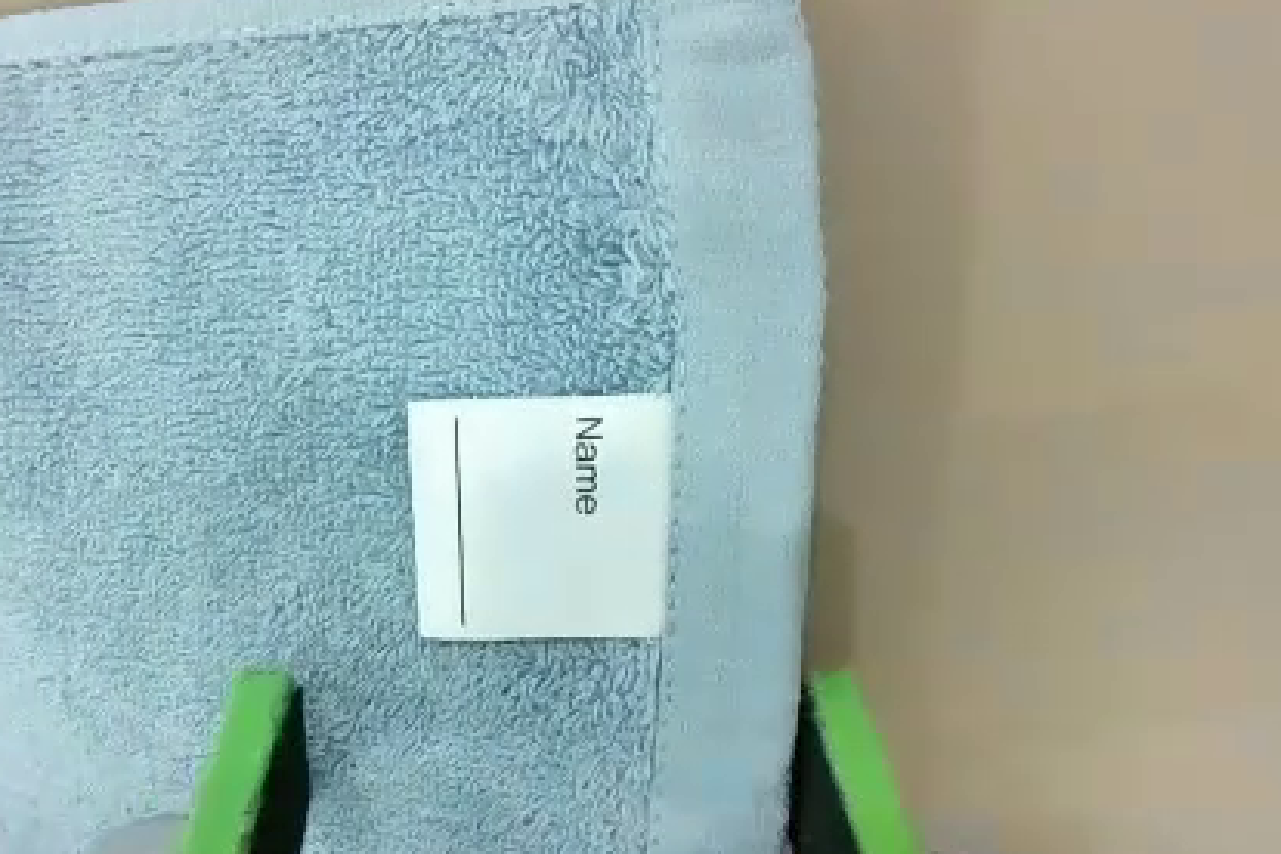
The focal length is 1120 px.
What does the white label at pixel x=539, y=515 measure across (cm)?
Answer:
The white label at pixel x=539, y=515: about 3.3 centimetres.
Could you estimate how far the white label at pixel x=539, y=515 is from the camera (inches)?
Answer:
Maybe 5.6 inches.
